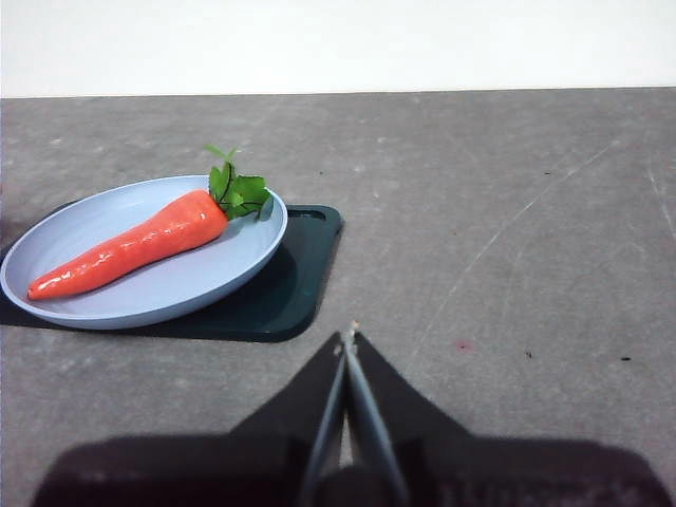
Question: Which one is farther, camera-wise: pixel (628, 214) or pixel (472, 428)?
Answer: pixel (628, 214)

Question: In terms of distance from the camera, does pixel (334, 149) exceed pixel (199, 342)? Answer yes or no.
Answer: yes

Question: How far apart are pixel (472, 428) and pixel (199, 342) in real space, point to point in centimeters?
Answer: 17.2 cm

Question: Is the distance from the camera to pixel (657, 380) greater than the distance to pixel (411, 91)? Answer yes or no.
Answer: no

Question: What's the as-the-crow-flies distance from pixel (334, 149) to pixel (411, 91) in centimeters?
Answer: 23.9 cm

Question: For this image, determine the depth of pixel (298, 171). I need it in centimeters.
Answer: 51.1 cm

